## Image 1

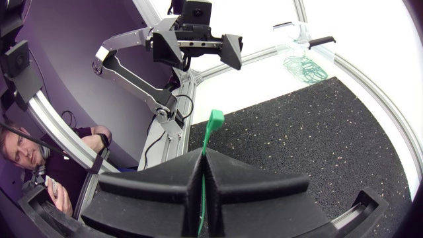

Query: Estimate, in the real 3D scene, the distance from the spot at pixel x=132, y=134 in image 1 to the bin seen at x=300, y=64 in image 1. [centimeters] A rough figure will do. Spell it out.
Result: one hundred sixty-six centimetres
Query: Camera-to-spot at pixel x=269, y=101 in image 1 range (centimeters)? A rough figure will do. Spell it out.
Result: forty-six centimetres
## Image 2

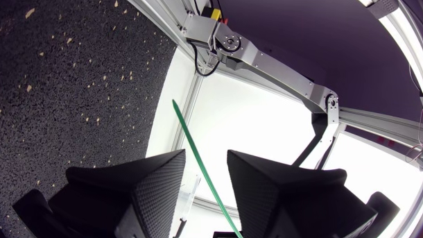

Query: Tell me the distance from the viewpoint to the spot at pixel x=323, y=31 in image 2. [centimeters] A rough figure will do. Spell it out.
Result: one hundred twenty-six centimetres
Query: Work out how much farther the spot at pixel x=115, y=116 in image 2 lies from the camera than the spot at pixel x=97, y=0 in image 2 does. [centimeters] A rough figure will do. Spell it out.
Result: twelve centimetres
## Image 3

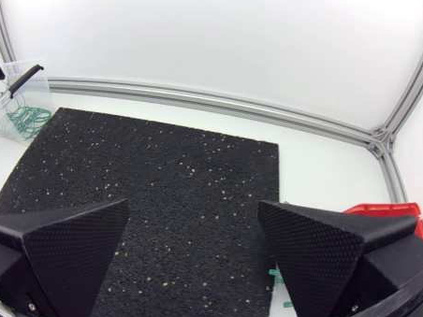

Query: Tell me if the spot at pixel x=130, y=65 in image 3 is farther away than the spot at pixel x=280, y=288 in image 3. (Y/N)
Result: Y
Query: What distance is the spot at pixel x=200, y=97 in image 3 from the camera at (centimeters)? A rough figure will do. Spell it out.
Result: fifty-two centimetres
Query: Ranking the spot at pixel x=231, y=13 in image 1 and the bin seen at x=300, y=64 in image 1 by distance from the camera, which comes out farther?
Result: the spot at pixel x=231, y=13 in image 1
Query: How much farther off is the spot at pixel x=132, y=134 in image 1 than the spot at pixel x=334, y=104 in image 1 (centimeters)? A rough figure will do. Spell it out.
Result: one hundred twenty-two centimetres
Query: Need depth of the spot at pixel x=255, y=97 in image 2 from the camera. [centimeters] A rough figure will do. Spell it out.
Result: seventy-two centimetres
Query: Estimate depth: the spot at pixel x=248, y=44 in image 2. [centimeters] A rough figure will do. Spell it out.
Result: twenty-nine centimetres
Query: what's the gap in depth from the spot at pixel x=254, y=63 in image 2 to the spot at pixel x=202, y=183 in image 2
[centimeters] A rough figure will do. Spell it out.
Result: fifty-three centimetres
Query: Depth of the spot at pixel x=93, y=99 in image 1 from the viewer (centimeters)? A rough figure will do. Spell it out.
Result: one hundred eighteen centimetres
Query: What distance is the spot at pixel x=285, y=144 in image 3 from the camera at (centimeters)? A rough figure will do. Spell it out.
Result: forty-nine centimetres
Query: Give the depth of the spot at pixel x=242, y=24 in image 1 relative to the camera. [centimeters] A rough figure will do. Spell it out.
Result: sixty-five centimetres
